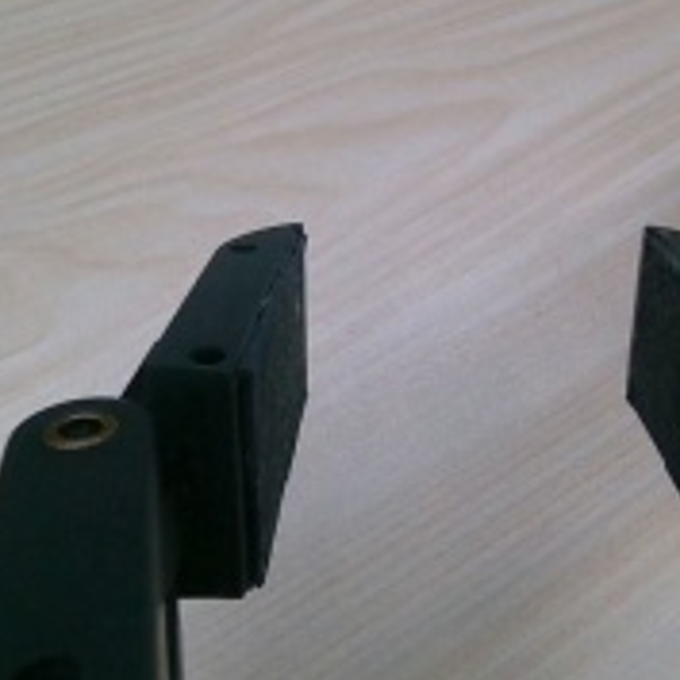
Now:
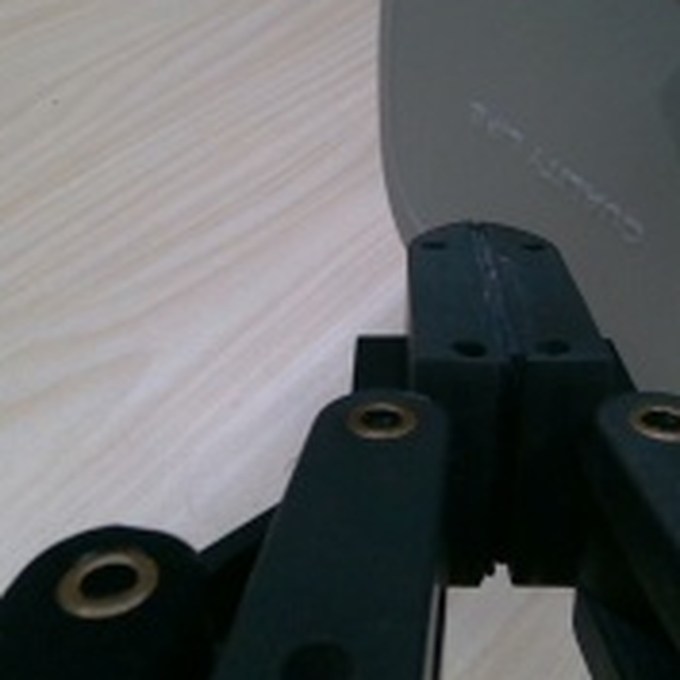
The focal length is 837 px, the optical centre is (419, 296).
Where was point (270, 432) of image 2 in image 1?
[652, 210]
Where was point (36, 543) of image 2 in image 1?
[390, 269]
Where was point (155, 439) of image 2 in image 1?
[521, 191]
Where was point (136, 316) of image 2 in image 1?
[495, 64]
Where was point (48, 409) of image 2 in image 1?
[400, 136]
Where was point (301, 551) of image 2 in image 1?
on the gripper
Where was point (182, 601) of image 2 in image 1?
on the gripper
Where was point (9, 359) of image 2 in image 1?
[357, 79]
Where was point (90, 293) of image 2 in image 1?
[444, 32]
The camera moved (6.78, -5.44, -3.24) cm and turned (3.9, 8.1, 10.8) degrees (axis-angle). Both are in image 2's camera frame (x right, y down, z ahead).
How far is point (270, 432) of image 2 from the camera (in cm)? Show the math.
Same point in image 1: (652, 210)
Lens distortion: small
Corrected for the turn = (652, 210) rotated by (-3.9, -8.1, -10.8) degrees = (514, 239)
Parallax in x = 514 − 270 = 244 px
Pixels from centre = 514 − 419 = 95 px
Depth = (focal length × move right − pixels from centre × move ahead) / parallax = (837 × 6.78 − 95 × (-3.24)) / 244 = (5674.86 − (-307.8)) / 244 = 5982.66 / 244 = 24.5 cm
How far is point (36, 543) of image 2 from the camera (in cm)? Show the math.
Same point in image 1: (390, 269)
Lens distortion: small
Corrected for the turn = (390, 269) rotated by (-3.9, -8.1, -10.8) degrees = (272, 343)
Parallax in x = 272 − 36 = 236 px
Pixels from centre = 272 − 419 = -147 px
Depth = (focal length × move right − pixels from centre × move ahead) / parallax = (837 × 6.78 − (-147) × (-3.24)) / 236 = (5674.86 − 476.28) / 236 = 5198.58 / 236 = 22.0 cm
